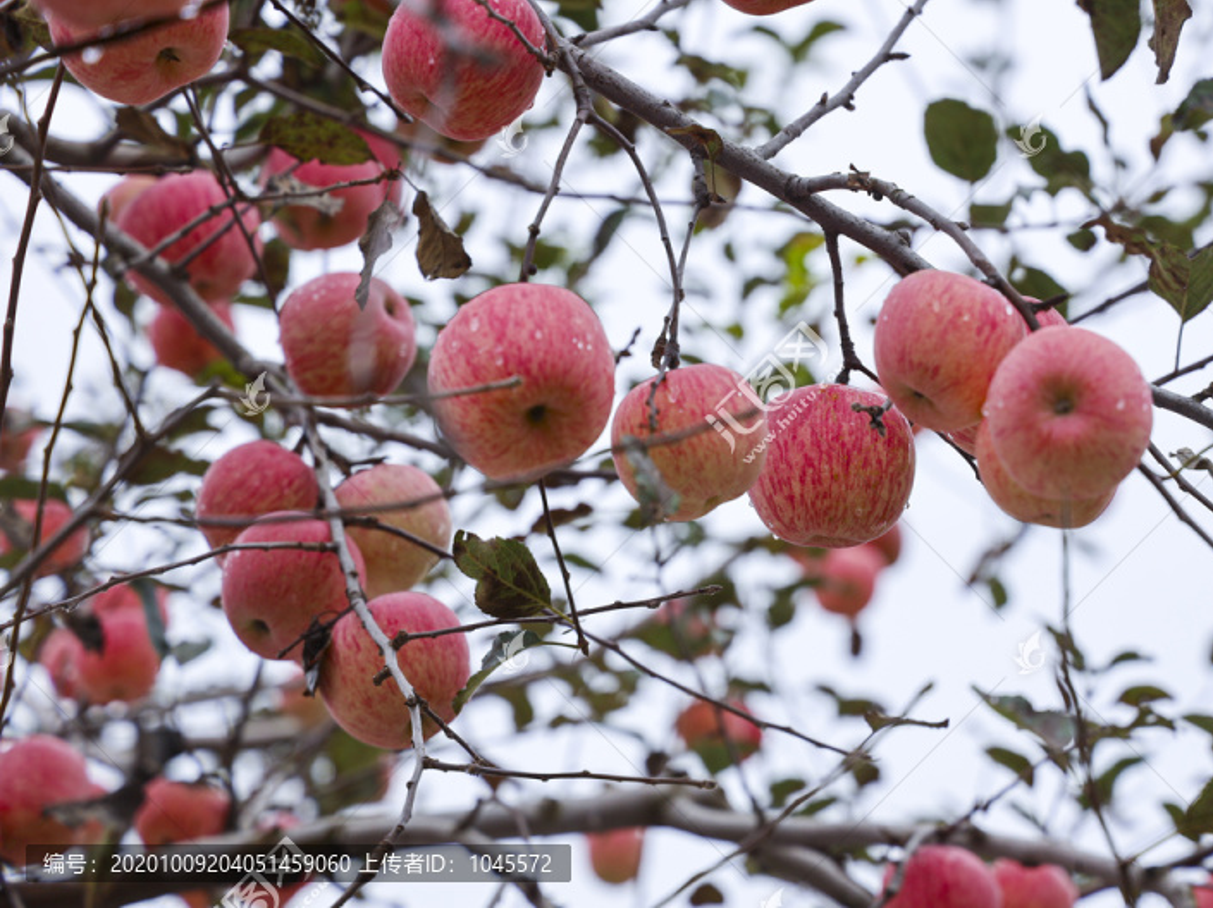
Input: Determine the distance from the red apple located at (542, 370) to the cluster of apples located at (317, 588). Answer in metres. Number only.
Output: 0.236
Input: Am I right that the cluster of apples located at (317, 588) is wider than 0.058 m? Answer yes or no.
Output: yes
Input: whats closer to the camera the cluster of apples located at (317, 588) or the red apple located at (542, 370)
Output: red apple
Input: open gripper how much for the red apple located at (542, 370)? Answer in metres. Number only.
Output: 0.080
